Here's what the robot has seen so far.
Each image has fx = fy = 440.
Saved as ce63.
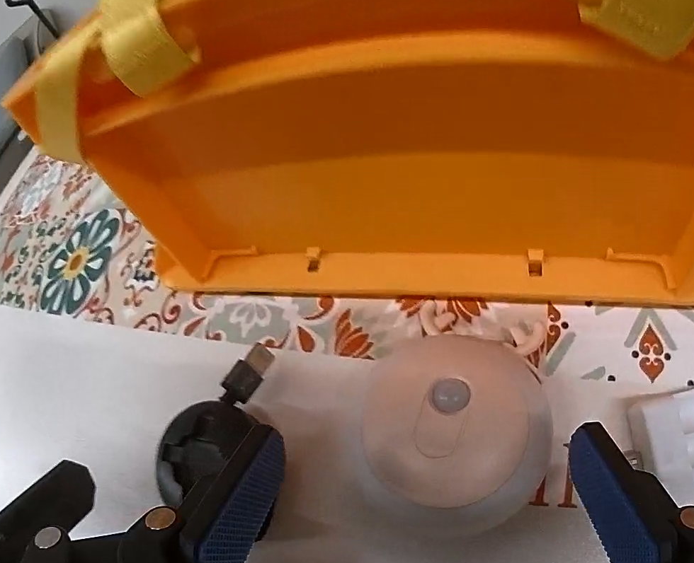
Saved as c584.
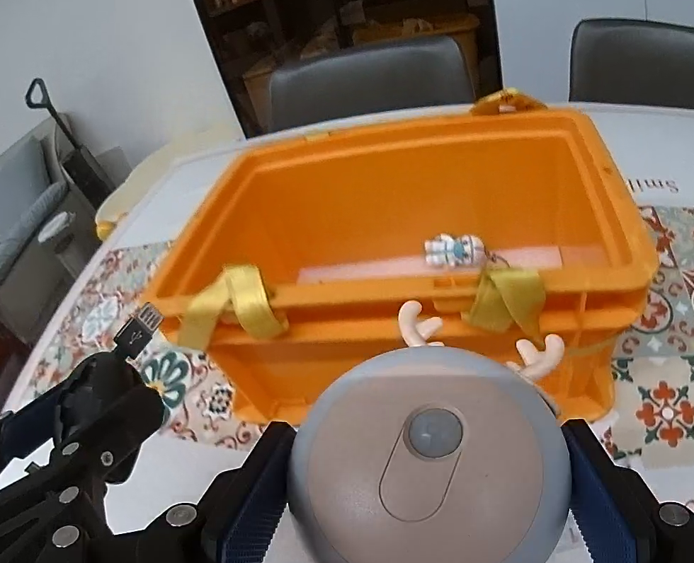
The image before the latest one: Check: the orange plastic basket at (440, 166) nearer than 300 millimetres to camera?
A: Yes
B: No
A
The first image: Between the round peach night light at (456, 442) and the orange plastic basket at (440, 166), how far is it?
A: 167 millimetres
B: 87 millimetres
B
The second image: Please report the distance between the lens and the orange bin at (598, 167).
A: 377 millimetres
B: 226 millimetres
B
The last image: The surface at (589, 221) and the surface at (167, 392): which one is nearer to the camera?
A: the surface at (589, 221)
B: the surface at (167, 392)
A
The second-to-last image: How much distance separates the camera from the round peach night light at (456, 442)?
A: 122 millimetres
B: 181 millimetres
A
